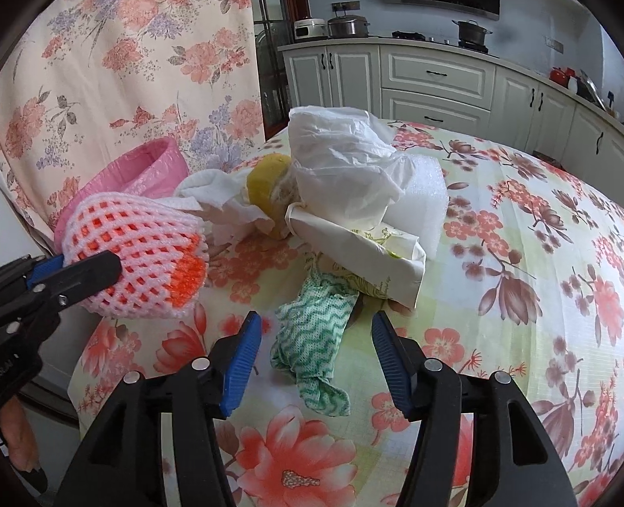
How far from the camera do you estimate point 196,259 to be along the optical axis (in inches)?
5.26

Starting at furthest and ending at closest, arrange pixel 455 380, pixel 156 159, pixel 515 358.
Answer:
pixel 156 159 > pixel 515 358 > pixel 455 380

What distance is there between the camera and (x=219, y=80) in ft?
1.548

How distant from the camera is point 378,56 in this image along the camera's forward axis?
115.2 cm

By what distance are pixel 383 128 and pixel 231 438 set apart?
217mm

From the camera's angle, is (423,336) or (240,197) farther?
(240,197)

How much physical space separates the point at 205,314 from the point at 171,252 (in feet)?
0.286

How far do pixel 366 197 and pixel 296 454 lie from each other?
15.7 centimetres

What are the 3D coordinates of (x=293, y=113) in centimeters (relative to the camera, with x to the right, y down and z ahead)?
(-1.1, -8.1, 12.6)

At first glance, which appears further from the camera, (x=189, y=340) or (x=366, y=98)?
(x=366, y=98)

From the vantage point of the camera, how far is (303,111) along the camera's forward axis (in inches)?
4.91

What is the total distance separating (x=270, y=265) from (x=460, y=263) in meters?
0.161

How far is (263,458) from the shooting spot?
0.109 metres

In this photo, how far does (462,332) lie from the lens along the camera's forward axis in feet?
0.464

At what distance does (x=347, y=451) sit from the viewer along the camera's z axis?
0.108m

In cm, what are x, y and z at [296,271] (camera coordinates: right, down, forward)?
(-1.3, 1.5, 19.9)

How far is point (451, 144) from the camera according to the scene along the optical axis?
0.313 meters

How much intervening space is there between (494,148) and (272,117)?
2.069m

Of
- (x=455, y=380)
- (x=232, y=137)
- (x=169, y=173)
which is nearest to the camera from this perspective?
(x=455, y=380)

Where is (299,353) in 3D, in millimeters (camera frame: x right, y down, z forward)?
(-7, 53, 122)

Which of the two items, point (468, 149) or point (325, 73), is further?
point (325, 73)

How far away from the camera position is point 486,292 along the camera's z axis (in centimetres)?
15.6

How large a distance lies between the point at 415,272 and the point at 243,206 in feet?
0.408
